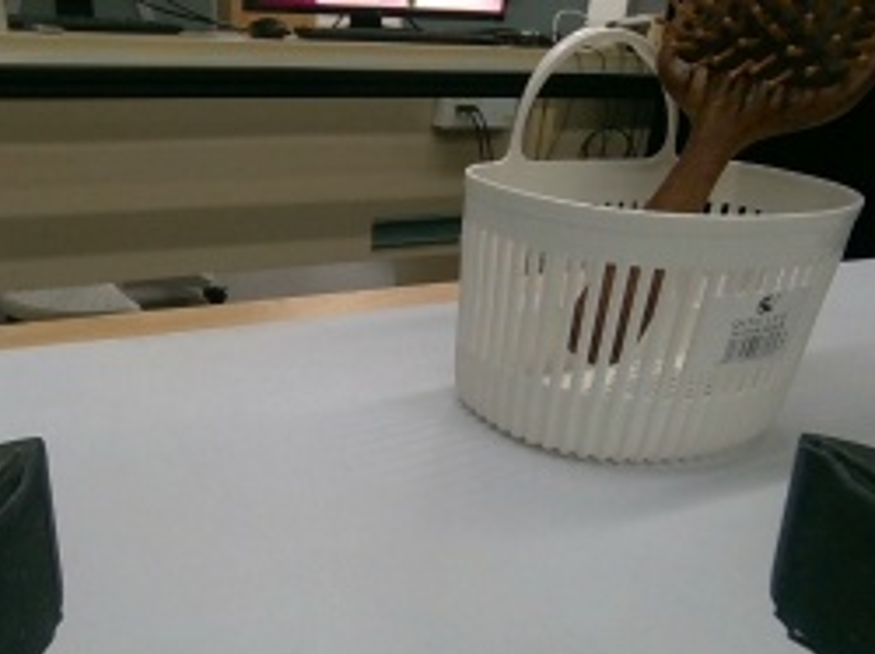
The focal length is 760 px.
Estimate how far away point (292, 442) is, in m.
0.313
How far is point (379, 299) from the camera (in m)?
0.541
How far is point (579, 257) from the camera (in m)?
0.269
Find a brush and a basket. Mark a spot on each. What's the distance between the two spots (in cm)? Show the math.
Brush: at (747, 68), depth ≈ 29.7 cm
Basket: at (642, 330), depth ≈ 27.3 cm
Offset across the image ≈ 11.8 cm
Depth offset = 29.7 − 27.3 = 2.4 cm
Straight-line distance = √(offset across the image² + depth offset²) = √(11.8² + 2.4²) = 12.0 cm
